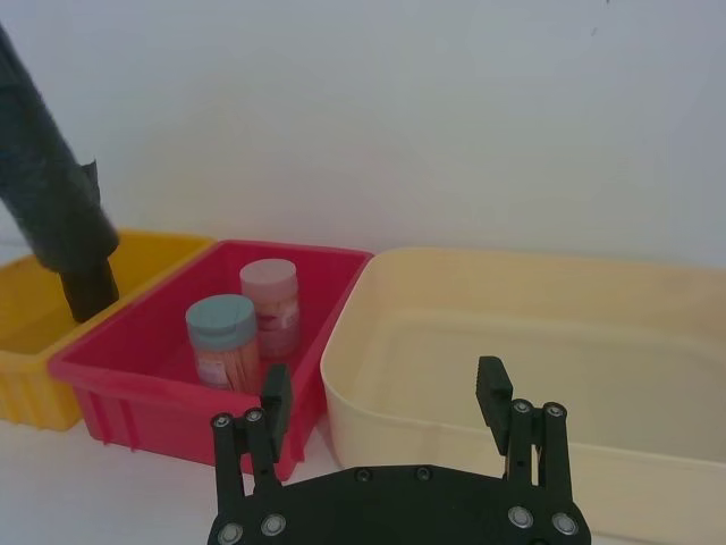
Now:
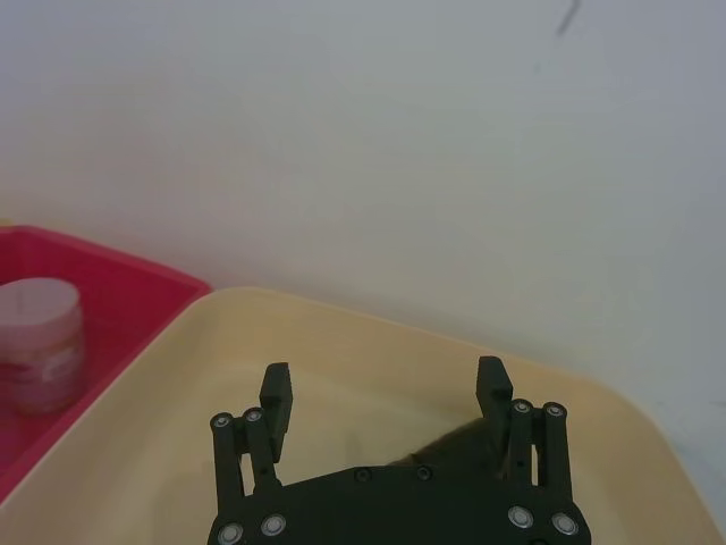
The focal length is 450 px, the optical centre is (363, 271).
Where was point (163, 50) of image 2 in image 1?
[306, 89]
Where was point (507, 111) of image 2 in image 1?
[581, 66]
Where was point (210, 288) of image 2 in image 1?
[372, 255]
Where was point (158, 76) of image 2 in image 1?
[303, 109]
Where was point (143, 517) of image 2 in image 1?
[378, 406]
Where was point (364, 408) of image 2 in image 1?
[513, 329]
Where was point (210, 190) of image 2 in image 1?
[351, 188]
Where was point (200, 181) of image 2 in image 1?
[342, 182]
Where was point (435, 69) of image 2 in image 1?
[515, 49]
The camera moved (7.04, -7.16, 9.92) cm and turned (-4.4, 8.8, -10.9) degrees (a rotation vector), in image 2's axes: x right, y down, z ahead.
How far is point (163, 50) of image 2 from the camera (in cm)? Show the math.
In image 1: (306, 89)
Lens distortion: small
Corrected for the turn = (306, 89) rotated by (4.4, -8.8, 10.9) degrees = (273, 27)
Disparity in x = 273 - 163 = 110 px
Pixels from centre = 273 - 363 = -90 px
Depth = (focal length * move right - pixels from centre * move ahead) / disparity = (450 * 7.04 - (-90) * 9.92) / 110 = (3168 - (-892.8)) / 110 = 4060.8 / 110 = 36.9 cm
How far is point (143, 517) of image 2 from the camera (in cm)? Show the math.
In image 1: (378, 406)
Lens distortion: small
Corrected for the turn = (378, 406) rotated by (4.4, -8.8, 10.9) degrees = (287, 364)
Disparity in y = 364 - 517 = -153 px
Pixels from centre = 364 - 271 = 93 px
Depth = (focal length * move down - pixels from centre * move ahead) / disparity = (450 * (-7.16) - 93 * 9.92) / (-153) = (-3222 - 922.56) / (-153) = -4144.56 / (-153) = 27.1 cm
